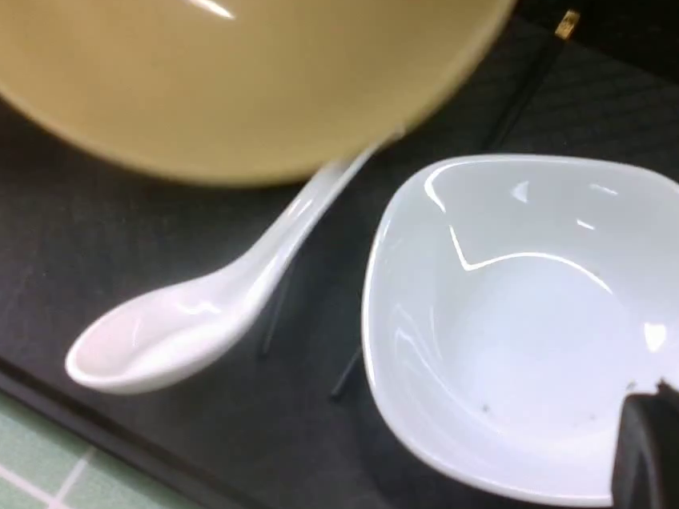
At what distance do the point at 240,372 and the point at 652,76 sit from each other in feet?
0.803

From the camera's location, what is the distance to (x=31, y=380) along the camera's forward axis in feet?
0.897

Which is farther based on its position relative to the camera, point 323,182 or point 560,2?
point 560,2

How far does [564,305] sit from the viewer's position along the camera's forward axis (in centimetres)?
28.0

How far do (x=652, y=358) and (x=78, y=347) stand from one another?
20.1cm

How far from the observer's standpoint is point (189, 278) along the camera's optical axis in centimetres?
29.2

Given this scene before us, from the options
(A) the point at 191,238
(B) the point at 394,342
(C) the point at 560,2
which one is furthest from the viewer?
(C) the point at 560,2

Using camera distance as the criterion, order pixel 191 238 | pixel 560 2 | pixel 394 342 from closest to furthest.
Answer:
pixel 394 342 → pixel 191 238 → pixel 560 2

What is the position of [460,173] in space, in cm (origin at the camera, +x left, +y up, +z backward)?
(-4.6, 3.1, -27.3)

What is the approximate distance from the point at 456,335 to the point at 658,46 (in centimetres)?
20.0

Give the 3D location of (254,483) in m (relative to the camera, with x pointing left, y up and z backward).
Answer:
(0.029, -0.080, -0.257)

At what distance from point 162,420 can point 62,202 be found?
0.104m

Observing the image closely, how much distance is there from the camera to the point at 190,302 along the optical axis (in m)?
0.266

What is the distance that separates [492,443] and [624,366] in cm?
6.7

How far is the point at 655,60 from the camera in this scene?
1.162ft

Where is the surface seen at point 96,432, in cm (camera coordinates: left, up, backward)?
(8.4, -6.2, -26.4)

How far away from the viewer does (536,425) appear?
25.5cm

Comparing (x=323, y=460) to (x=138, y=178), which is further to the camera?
(x=138, y=178)

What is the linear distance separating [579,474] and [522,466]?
0.018 metres

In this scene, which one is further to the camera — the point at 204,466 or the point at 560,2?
the point at 560,2

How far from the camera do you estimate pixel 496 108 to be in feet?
1.106

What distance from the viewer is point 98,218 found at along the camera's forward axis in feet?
1.002

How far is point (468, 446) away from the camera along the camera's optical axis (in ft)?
0.770
